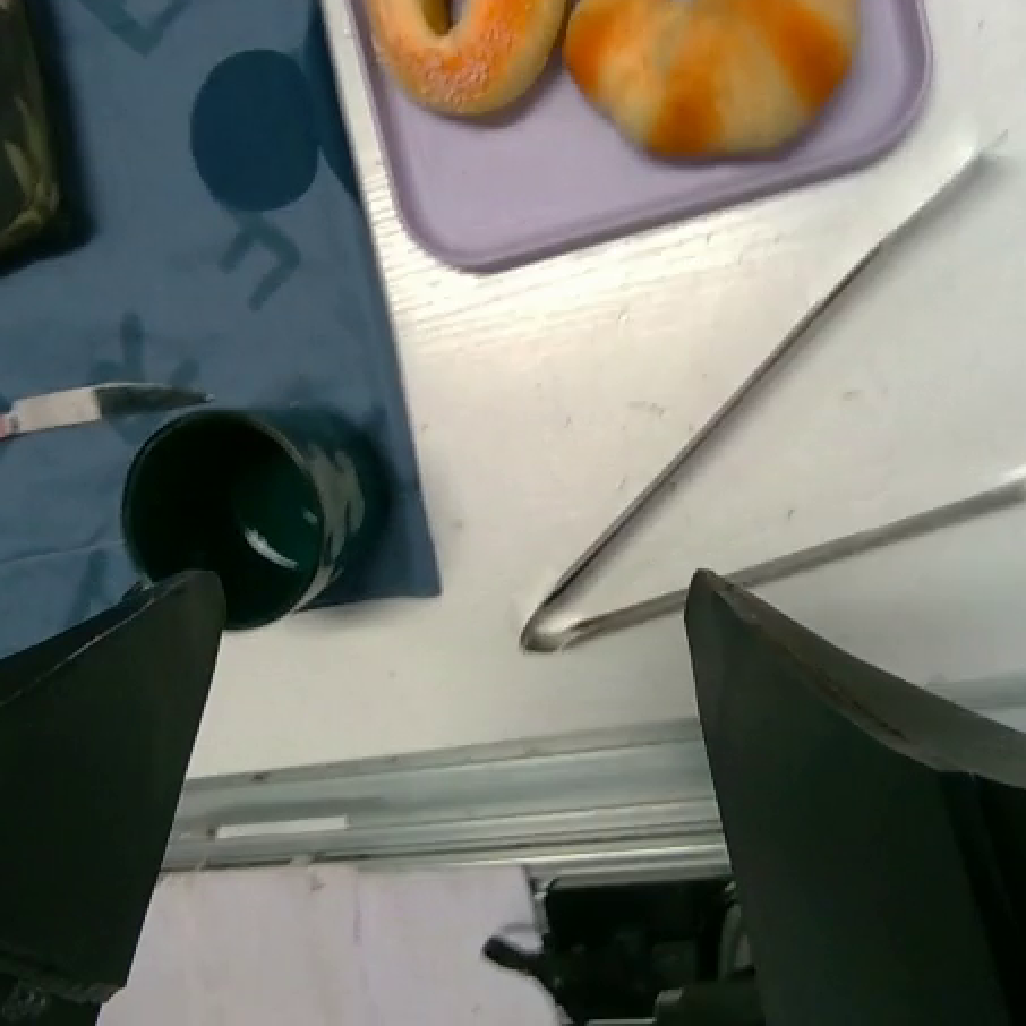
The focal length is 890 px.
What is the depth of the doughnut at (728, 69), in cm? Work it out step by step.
Real span ≈ 10.8 cm
Opposite edges: (565, 48), (855, 48)
Apparent span = 855 - 565 = 290 px
Depth = focal length * real span / apparent span = 890 * 10.8 / 290 = 33.1 cm
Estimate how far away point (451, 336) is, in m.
0.403
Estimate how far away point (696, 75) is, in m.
0.324
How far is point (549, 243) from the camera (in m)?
0.382
